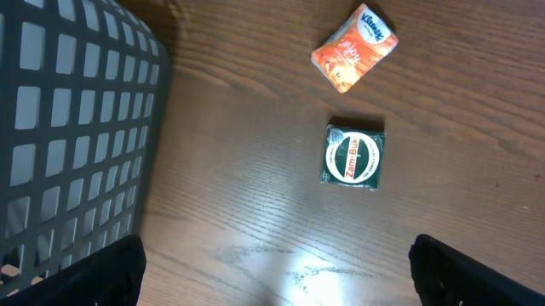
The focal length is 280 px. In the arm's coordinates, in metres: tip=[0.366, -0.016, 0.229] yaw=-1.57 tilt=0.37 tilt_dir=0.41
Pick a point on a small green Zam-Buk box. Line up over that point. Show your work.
Small green Zam-Buk box: at (354, 147)
Going straight down, the gripper lands at: (304, 157)
Gap right in the picture ≈ 0.054 m
Gap up in the picture ≈ 0.016 m
Picture right, in the arm's axes = (cos(yaw), sin(yaw)) = (cos(-1.57), sin(-1.57)) = (0.001, -1.000)
Picture up, in the arm's axes = (-sin(yaw), cos(yaw)) = (1.000, 0.001)
Move = gap right × picture right + gap up × picture up = 0.054 × (0.001, -1.000) + 0.016 × (1.000, 0.001) = (0.016, -0.054) m
Goal = tip + move = (0.366, -0.016) + (0.016, -0.054) = (0.382, -0.070) m
Length of the move = √(0.016² + (-0.054)²) = 0.056 m
Lined up to begin with (within 0.02 m)? 0.056 ≥ 0.02, so no
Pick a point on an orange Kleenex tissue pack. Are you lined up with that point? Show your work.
Orange Kleenex tissue pack: at (362, 42)
Going straight down, the gripper lands at: (304, 157)
Gap right in the picture ≈ 0.056 m
Gap up in the picture ≈ 0.121 m
Picture right, in the arm's axes = (cos(yaw), sin(yaw)) = (cos(-1.57), sin(-1.57)) = (0.001, -1.000)
Picture up, in the arm's axes = (-sin(yaw), cos(yaw)) = (1.000, 0.001)
Move = gap right × picture right + gap up × picture up = 0.056 × (0.001, -1.000) + 0.121 × (1.000, 0.001) = (0.121, -0.056) m
Goal = tip + move = (0.366, -0.016) + (0.121, -0.056) = (0.487, -0.072) m
Length of the move = √(0.121² + (-0.056)²) = 0.133 m
Lined up (within 0.02 m)? 0.133 ≥ 0.02, so no
